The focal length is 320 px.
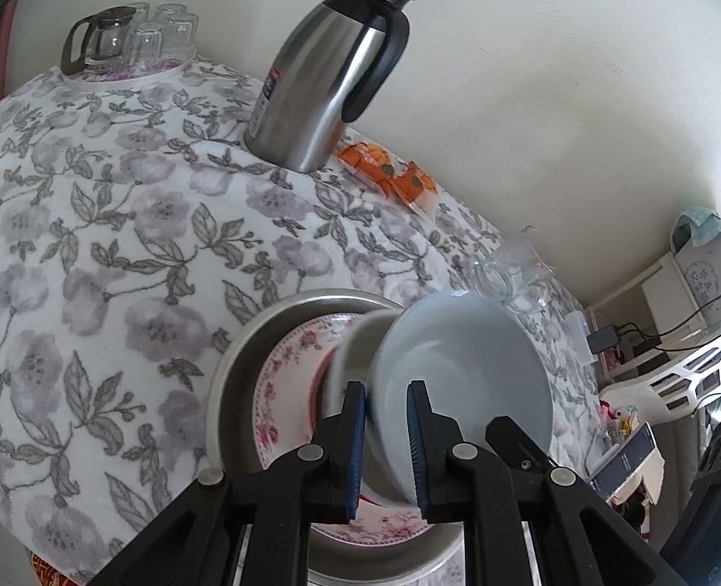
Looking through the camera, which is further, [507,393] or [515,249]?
[515,249]

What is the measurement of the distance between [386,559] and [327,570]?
0.048 m

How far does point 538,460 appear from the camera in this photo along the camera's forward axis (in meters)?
0.117

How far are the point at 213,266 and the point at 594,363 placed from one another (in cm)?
73.9

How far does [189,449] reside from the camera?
0.637 feet

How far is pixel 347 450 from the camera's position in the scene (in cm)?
8.0

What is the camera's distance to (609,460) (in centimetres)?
35.7

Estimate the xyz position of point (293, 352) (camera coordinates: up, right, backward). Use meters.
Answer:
(-0.043, -0.049, -0.231)

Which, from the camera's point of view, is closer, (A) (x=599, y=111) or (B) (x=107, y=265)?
(B) (x=107, y=265)

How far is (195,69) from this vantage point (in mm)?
420

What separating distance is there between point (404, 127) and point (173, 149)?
0.396 m

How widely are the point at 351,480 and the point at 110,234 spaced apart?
0.305 metres

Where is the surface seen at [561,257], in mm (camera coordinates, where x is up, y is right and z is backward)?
(87, 465, -645)

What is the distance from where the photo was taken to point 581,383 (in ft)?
1.628

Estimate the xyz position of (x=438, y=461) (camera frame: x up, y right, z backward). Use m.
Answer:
(-0.045, 0.020, -0.076)

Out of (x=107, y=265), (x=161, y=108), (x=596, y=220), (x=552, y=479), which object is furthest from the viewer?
(x=596, y=220)

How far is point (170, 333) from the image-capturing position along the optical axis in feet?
0.756

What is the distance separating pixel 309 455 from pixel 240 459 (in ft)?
0.400

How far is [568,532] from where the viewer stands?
42 mm

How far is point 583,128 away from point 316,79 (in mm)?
473

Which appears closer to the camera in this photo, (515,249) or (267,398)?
(267,398)

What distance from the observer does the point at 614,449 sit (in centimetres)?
36.6

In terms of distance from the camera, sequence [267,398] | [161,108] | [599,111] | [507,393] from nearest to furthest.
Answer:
1. [507,393]
2. [267,398]
3. [161,108]
4. [599,111]
